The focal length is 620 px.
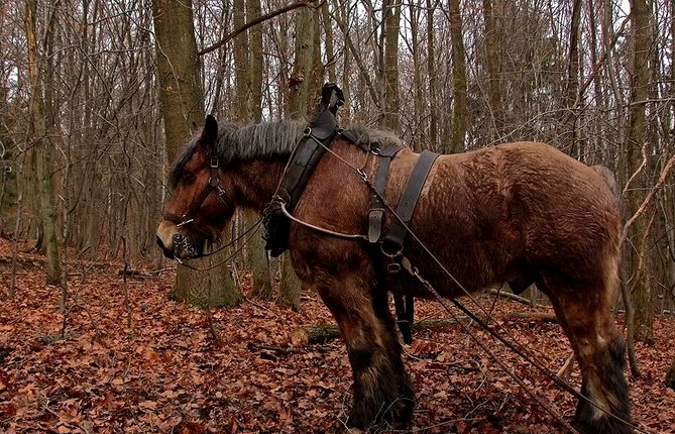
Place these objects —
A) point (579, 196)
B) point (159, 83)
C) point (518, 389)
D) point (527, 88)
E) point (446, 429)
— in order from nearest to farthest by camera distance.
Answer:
1. point (579, 196)
2. point (446, 429)
3. point (518, 389)
4. point (159, 83)
5. point (527, 88)

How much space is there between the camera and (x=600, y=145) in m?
10.0

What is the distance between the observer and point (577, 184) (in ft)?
13.1

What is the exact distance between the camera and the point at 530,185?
13.2ft

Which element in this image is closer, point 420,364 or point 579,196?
point 579,196

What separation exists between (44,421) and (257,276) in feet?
20.7

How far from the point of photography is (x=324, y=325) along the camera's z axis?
7613 millimetres

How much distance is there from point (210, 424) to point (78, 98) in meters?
16.4

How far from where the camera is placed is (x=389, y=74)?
14.6 meters

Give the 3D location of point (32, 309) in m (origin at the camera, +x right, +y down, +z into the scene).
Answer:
(-4.56, 1.38, 9.16)

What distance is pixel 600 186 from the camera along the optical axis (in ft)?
13.4

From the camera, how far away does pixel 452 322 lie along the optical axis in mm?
8366

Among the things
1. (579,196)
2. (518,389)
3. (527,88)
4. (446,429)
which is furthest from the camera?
(527,88)

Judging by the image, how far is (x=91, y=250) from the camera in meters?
20.1

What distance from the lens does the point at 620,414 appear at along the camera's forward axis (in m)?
4.03

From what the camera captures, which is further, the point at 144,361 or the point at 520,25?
the point at 520,25

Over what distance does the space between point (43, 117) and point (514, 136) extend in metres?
8.79

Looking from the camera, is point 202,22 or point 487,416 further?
point 202,22

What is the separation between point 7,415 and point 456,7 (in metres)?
12.4

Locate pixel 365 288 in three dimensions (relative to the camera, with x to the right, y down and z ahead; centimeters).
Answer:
(21, 52, 450)

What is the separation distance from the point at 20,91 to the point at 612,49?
17.8 metres

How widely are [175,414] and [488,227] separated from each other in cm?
284

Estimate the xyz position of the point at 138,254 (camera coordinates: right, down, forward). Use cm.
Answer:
(-749, 143, 2315)
